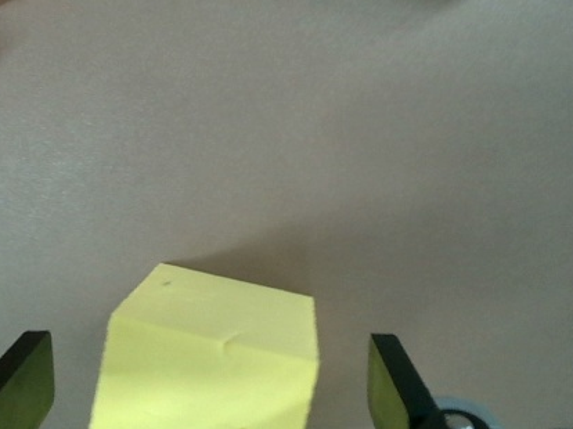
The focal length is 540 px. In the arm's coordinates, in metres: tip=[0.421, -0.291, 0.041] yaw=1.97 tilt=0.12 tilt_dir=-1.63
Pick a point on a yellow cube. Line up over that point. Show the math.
Yellow cube: at (206, 390)
Where the gripper would land: (210, 363)
Offset right in the image: about 0.000 m
Offset up in the image: about -0.004 m
Image right, in the arm's axes = (cos(yaw), sin(yaw)) = (cos(1.97), sin(1.97)) = (-0.389, 0.921)
Image up, in the arm's axes = (-sin(yaw), cos(yaw)) = (-0.921, -0.389)
Move = offset right * image right + offset up * image up = 0.000 * (-0.389, 0.921) + (-0.004) * (-0.921, -0.389) = (0.004, 0.002) m
Goal = tip + move = (0.421, -0.291) + (0.004, 0.002) = (0.425, -0.289) m
Length of the move = sqrt(0.004^2 + 0.002^2) = 0.004 m
Lined up before moving (within 0.02 m)? 0.004 < 0.02, so yes
